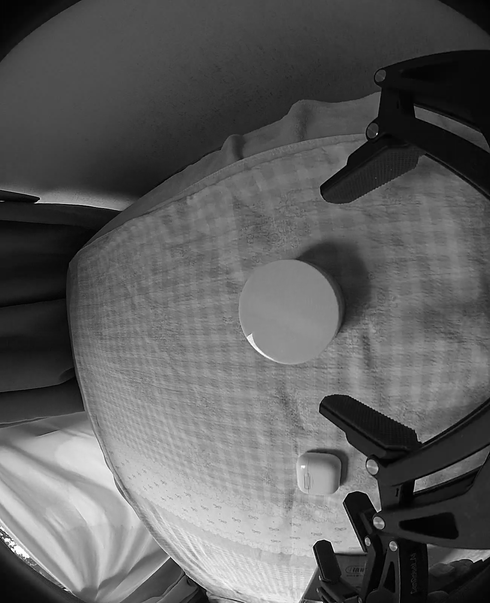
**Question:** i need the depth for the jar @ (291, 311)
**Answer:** 14.2 cm

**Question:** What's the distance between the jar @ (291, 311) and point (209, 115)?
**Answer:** 37.3 cm

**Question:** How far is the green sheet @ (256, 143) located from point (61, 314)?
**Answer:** 60.6 cm

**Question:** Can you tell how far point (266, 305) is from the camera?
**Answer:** 15.0 cm

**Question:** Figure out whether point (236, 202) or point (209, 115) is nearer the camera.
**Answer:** point (236, 202)

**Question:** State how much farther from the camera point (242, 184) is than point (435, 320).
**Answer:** 5.8 cm

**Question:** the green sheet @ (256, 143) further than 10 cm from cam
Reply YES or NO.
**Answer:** YES

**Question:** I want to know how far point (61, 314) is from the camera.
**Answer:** 44.1 cm

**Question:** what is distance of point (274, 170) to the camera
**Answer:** 17.3 cm

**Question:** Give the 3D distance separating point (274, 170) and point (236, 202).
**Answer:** 4.5 cm

